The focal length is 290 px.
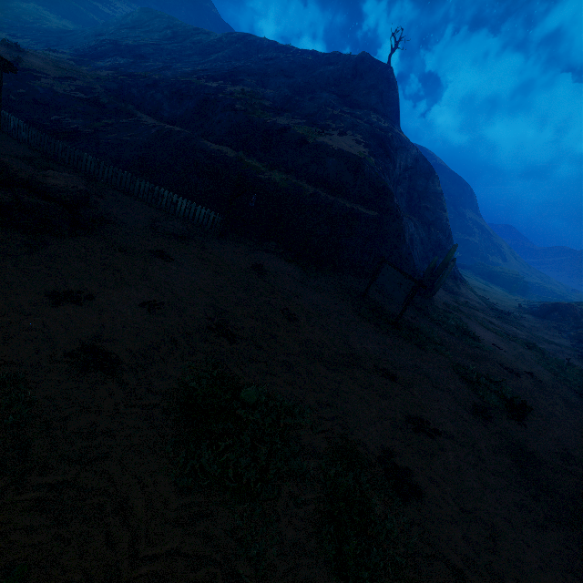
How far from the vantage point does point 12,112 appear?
61.8 ft

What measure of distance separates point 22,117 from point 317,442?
1051 inches

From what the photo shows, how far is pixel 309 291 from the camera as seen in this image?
12375 millimetres

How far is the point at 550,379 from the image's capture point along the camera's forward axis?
14523 millimetres

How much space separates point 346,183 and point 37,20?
246 ft

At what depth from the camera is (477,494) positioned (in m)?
5.45

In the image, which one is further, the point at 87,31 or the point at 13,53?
the point at 87,31

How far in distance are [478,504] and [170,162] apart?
64.0ft

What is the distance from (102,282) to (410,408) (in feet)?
26.4

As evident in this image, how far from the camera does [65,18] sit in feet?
224

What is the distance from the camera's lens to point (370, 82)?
3528 centimetres

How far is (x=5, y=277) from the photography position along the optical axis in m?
5.73

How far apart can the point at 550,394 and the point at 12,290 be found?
1817 cm

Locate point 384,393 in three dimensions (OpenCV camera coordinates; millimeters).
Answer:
(2375, 2583, 7414)

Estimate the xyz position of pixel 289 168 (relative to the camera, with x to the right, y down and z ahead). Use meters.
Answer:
(-0.15, -8.10, 19.14)

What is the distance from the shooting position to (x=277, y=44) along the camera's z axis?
42.3 meters

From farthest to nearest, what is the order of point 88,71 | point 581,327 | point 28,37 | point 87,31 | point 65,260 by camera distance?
point 87,31 > point 28,37 > point 581,327 > point 88,71 > point 65,260

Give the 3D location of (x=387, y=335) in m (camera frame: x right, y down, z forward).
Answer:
(3.70, 1.70, 11.21)

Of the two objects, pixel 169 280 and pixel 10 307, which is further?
pixel 169 280

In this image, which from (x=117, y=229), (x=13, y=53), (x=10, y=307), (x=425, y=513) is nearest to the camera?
(x=425, y=513)

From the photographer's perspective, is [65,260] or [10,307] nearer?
[10,307]

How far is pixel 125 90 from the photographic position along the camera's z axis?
25203 millimetres

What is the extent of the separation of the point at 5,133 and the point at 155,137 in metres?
7.22
